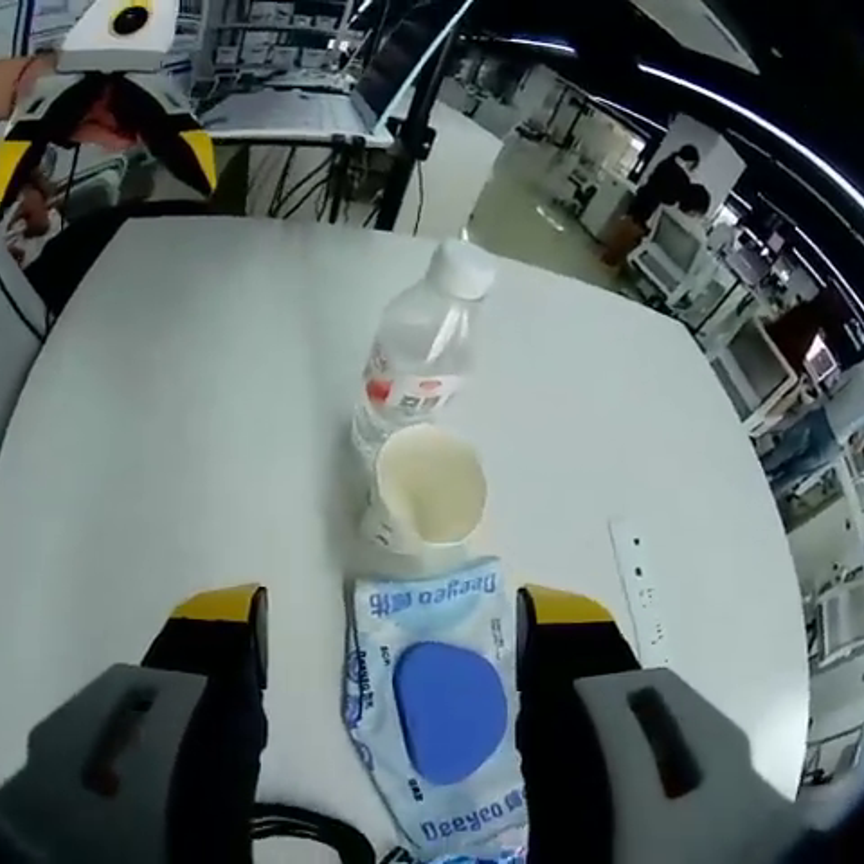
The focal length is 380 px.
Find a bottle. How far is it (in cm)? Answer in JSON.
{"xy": [418, 368], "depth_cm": 20.5}
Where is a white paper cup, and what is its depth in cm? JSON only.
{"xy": [429, 486], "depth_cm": 20.9}
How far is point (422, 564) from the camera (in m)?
0.255
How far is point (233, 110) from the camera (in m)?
0.391
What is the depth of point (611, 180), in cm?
289.6
